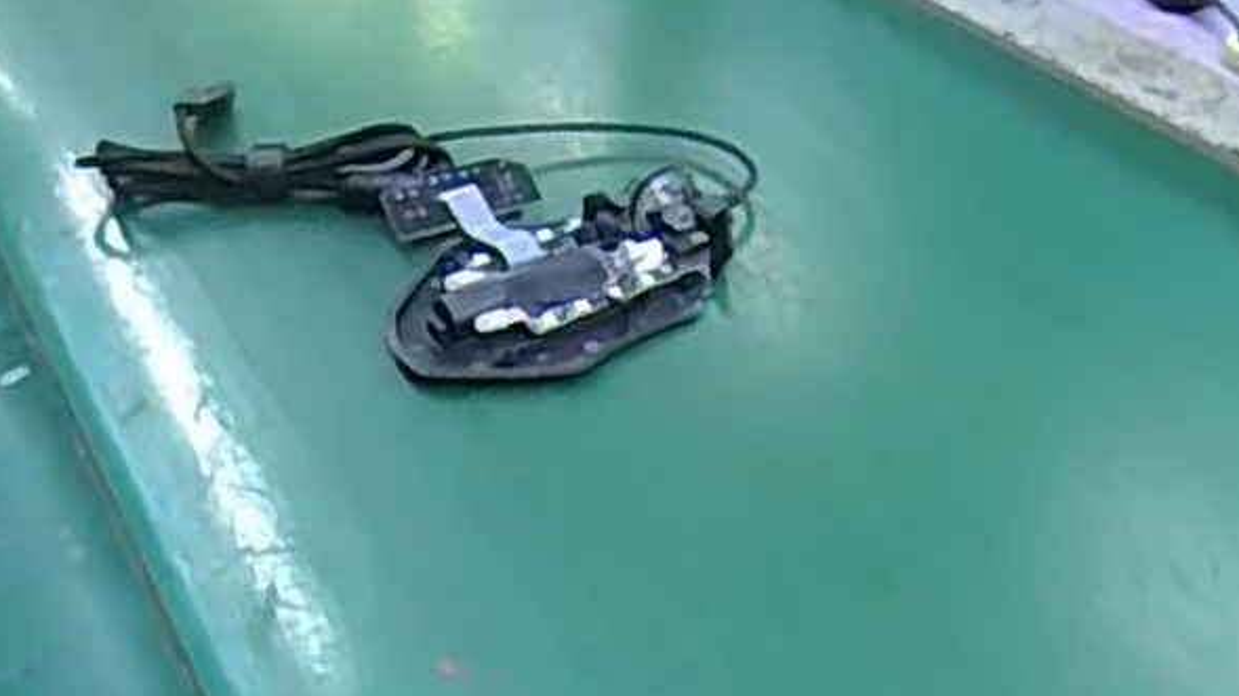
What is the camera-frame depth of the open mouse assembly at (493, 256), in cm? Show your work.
Opposite edges: (76, 166), (734, 230)
Actual size across the view ≈ 22.5 cm
Apparent size = √((734 - 76)² + (230 - 166)²) = 661 px
Focal length ≈ 1430 px
Depth = focal length · actual size / apparent size = 1430 · 22.5 / 661 = 48.7 cm
